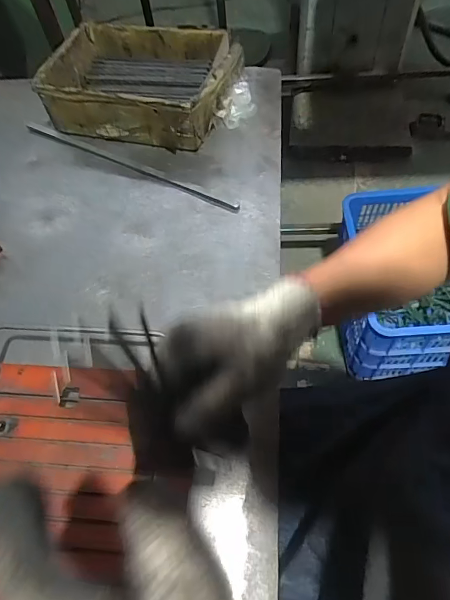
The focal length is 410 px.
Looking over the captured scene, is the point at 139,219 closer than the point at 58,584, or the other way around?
the point at 58,584

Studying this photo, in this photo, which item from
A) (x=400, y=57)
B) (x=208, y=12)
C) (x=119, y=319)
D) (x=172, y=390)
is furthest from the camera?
(x=208, y=12)

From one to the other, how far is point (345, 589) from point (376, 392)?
194mm

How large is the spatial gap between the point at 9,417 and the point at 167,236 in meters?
0.258

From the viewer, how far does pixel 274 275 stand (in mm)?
475

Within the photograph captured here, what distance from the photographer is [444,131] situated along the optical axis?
59.85 inches

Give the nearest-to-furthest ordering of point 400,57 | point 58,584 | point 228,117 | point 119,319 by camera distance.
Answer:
point 58,584
point 119,319
point 228,117
point 400,57

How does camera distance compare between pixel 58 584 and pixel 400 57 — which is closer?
pixel 58 584

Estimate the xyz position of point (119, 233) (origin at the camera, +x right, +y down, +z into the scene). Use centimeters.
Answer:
(-13.1, -8.3, 51.6)

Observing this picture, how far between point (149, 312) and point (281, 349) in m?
0.223

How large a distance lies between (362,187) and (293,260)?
43.2 centimetres

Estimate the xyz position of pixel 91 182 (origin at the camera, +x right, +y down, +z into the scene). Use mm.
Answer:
(-180, -159, 560)

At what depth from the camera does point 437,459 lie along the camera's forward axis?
0.253 m

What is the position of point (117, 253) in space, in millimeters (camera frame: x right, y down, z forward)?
(-129, -56, 497)

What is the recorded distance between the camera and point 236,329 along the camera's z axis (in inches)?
9.77

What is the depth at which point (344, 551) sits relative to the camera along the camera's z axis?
0.362 m

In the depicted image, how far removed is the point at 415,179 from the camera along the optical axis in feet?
4.658

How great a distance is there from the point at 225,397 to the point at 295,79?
1643 mm

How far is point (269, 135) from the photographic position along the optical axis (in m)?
0.581

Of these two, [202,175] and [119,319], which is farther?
[202,175]

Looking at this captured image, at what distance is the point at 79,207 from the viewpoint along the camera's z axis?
53.8cm

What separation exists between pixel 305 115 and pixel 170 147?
124.0 cm

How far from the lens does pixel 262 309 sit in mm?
267
